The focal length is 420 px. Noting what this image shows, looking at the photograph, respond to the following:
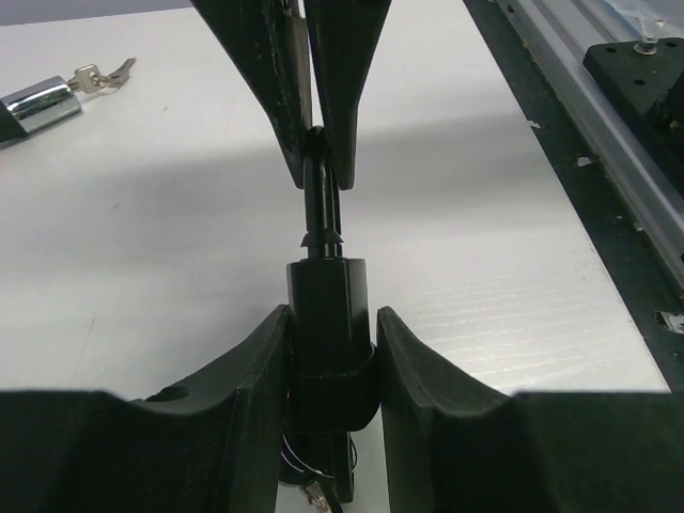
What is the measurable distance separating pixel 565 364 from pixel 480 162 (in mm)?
122

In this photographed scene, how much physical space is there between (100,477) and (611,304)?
198 millimetres

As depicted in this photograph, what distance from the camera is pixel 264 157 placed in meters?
0.25

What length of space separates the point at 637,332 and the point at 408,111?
0.18m

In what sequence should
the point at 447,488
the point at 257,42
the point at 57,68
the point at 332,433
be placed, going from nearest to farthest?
the point at 447,488 < the point at 257,42 < the point at 332,433 < the point at 57,68

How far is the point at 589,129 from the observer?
26.4 cm

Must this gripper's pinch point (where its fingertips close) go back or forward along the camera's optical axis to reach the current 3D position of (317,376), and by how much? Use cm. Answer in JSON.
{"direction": "back", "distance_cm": 3.3}

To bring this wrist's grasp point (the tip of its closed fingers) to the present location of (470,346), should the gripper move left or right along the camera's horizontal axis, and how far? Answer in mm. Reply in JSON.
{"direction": "right", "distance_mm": 56}

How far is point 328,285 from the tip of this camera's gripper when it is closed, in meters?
0.03

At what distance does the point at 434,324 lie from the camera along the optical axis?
0.586 feet

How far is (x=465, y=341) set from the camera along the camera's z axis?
17.3 centimetres

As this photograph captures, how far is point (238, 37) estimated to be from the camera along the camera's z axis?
0.297 feet

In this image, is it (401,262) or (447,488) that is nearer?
(447,488)

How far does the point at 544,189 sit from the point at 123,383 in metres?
0.22

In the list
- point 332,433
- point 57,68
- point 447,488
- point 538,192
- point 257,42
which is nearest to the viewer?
point 447,488

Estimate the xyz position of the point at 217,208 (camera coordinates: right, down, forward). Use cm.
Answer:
(-7.0, -2.9, 22.8)

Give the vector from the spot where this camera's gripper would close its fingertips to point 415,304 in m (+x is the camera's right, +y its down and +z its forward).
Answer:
(0.035, 0.000, 0.036)

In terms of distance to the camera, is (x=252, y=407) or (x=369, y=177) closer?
(x=252, y=407)

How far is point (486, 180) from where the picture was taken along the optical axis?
0.23 metres

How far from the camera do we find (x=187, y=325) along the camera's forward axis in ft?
0.61

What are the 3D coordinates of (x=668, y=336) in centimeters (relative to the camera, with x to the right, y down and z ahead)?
(14.6, 3.3, 18.5)

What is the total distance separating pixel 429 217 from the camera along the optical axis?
0.706 feet

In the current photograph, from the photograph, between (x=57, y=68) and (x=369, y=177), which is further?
(x=57, y=68)

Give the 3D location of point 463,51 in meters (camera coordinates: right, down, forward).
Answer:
(0.089, -0.158, 0.310)

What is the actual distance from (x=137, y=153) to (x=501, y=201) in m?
0.22

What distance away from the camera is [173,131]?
27.4 cm

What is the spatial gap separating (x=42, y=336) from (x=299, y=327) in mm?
144
